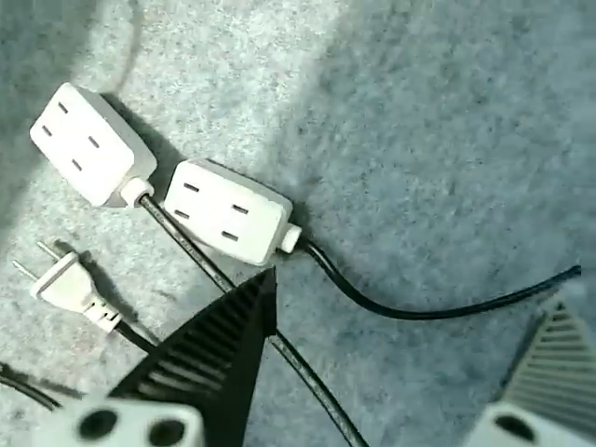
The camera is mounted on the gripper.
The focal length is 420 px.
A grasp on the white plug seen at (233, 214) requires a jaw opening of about 31 millimeters.
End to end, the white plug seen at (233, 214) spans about 57 millimeters.
